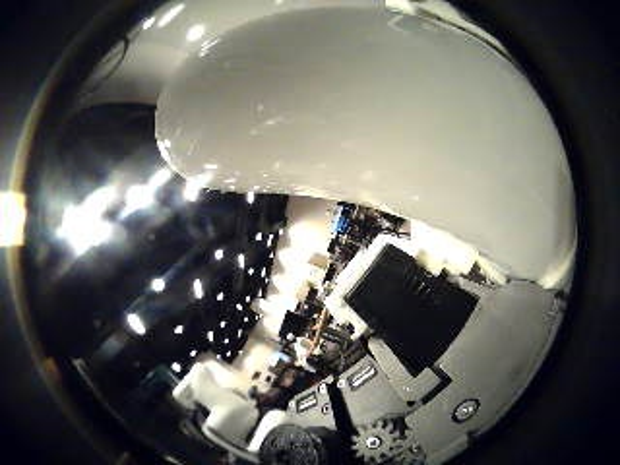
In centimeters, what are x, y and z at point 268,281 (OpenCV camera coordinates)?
(-188.6, 244.0, 650.6)

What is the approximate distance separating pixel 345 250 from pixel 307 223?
6.120ft

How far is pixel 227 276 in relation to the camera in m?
4.153

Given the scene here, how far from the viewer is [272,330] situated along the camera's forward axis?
600.4 centimetres

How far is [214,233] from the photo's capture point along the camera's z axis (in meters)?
3.255

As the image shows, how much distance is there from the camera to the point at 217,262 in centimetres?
364.9

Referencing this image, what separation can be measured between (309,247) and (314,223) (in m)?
0.961

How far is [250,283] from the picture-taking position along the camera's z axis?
5.589 m

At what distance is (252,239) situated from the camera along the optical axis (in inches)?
188.40

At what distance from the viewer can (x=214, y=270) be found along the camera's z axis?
3.580 m

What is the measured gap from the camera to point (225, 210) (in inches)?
133.04

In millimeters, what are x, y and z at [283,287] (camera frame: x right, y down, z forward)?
(-1108, 2579, 6217)

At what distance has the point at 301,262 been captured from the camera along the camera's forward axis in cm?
597.6

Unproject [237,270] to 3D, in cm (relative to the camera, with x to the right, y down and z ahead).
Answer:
(-238.6, 136.1, 452.7)
